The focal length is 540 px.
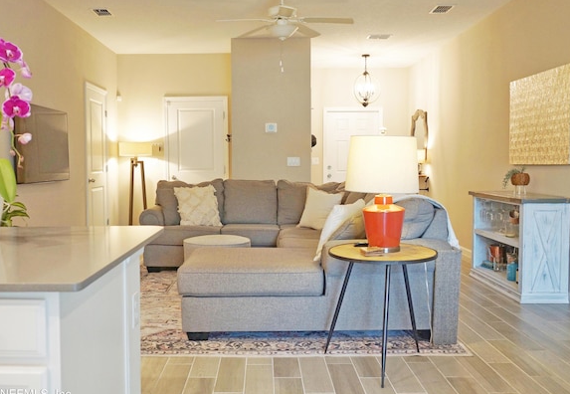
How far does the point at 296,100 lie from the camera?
7023 mm

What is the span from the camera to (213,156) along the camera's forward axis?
7870mm

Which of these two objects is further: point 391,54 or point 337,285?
point 391,54

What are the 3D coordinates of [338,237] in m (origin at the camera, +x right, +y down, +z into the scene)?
(0.35, 0.26, 3.49)

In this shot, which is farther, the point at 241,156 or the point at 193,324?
the point at 241,156

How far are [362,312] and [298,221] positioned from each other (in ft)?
8.46

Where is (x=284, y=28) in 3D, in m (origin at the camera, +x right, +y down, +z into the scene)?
(-0.01, -1.61, 5.16)

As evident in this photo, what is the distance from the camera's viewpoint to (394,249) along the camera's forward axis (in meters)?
2.91

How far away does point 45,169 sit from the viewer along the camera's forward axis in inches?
200

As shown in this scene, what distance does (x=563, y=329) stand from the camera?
362cm

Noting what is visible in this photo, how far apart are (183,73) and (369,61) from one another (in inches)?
114

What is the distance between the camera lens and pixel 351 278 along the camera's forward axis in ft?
11.0

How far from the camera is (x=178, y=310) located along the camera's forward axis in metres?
4.06

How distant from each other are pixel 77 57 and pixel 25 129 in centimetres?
177

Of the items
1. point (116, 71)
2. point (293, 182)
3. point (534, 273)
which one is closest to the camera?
point (534, 273)

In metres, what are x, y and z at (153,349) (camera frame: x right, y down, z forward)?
(-0.78, 0.91, 3.21)

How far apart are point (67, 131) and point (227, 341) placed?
11.5 feet

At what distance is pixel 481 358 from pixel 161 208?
144 inches

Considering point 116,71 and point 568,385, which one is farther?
point 116,71

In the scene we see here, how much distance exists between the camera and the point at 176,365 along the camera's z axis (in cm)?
298

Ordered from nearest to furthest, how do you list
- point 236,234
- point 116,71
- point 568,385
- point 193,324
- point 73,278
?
point 73,278, point 568,385, point 193,324, point 236,234, point 116,71

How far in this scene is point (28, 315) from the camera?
47.6 inches

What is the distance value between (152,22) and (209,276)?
3768 mm
